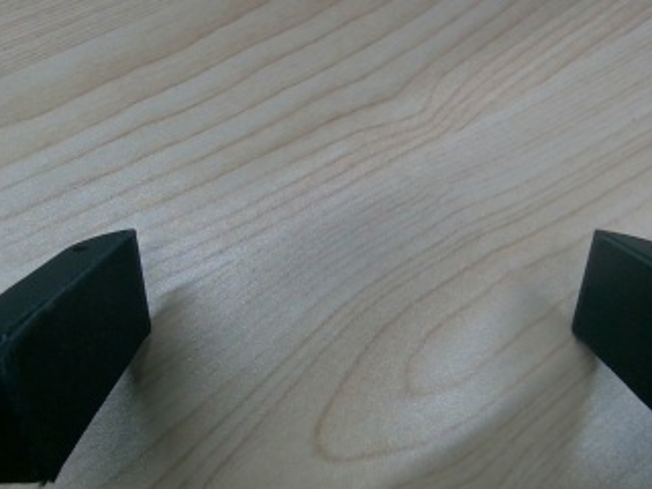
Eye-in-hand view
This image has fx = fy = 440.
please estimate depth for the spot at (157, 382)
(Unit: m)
Roughly 0.060 m from the viewpoint.
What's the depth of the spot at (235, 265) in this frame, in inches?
The spot at (235, 265) sits about 2.7 in away.
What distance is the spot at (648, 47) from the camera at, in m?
It's roughly 0.090 m from the lens.
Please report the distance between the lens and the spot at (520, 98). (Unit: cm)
Estimated at 8.3 cm.
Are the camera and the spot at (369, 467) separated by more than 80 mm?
no
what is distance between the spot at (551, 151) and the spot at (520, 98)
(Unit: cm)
My estimate is 1.2 cm.
